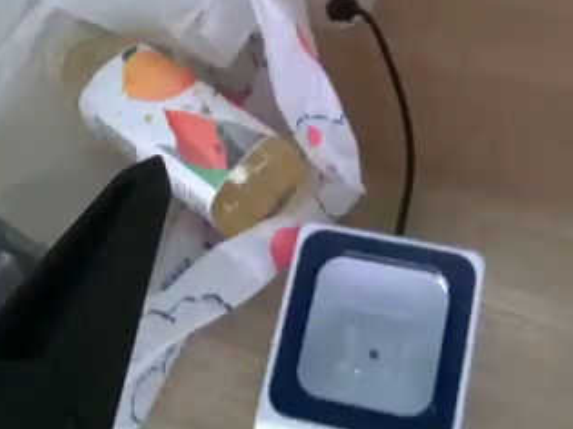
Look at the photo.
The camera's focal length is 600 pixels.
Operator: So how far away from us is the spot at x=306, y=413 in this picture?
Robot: The camera is 266 millimetres from the spot at x=306, y=413.
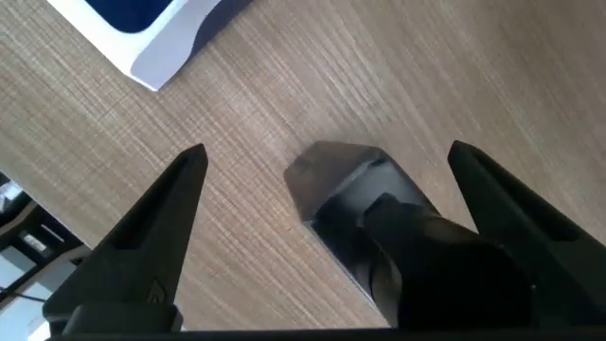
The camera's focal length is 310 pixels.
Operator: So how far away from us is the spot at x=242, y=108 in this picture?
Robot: The camera is 179 millimetres from the spot at x=242, y=108.
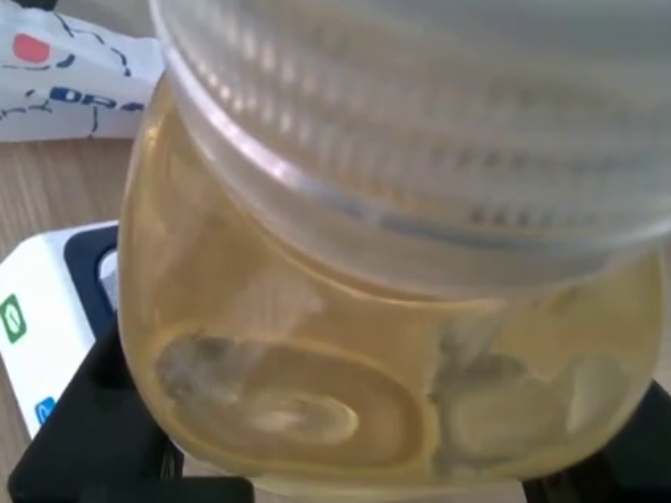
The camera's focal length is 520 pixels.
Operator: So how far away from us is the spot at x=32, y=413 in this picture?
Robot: The camera is 191 millimetres from the spot at x=32, y=413.
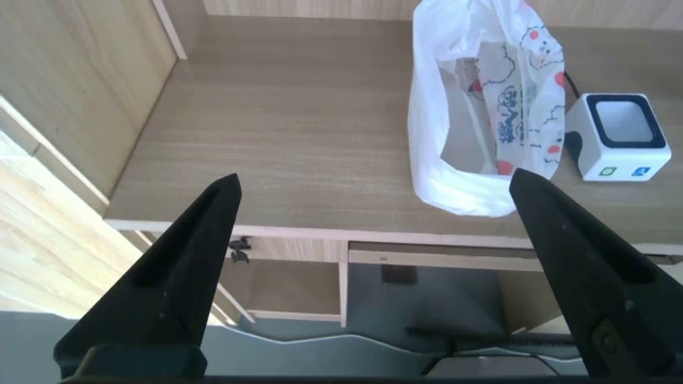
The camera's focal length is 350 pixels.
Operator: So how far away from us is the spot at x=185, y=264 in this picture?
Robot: The camera is 88 millimetres from the spot at x=185, y=264.
